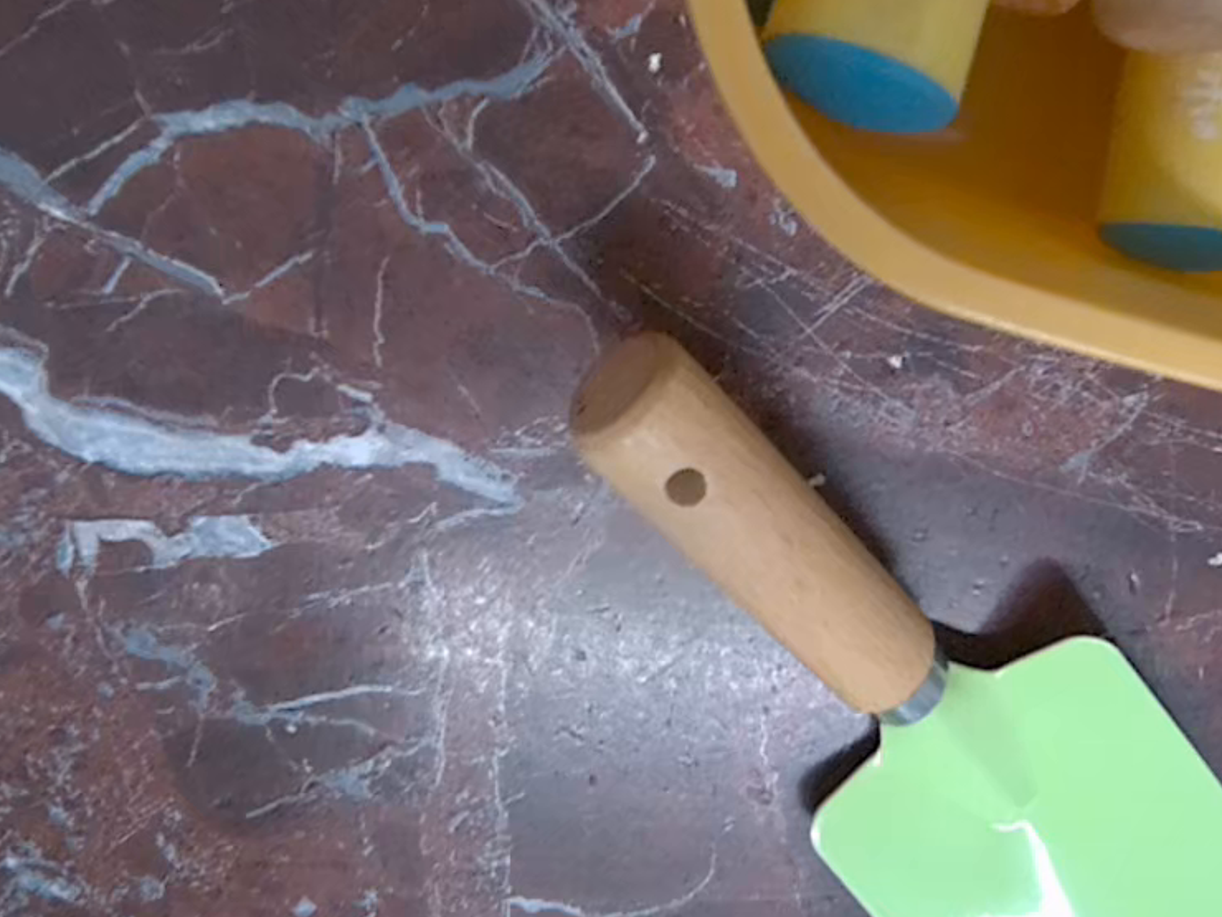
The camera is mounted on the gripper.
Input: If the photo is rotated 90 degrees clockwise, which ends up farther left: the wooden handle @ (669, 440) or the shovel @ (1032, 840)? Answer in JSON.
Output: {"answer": "the shovel"}
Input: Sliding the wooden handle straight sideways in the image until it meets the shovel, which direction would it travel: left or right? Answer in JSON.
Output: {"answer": "right"}
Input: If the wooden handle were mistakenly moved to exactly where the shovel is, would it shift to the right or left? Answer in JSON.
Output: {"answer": "right"}
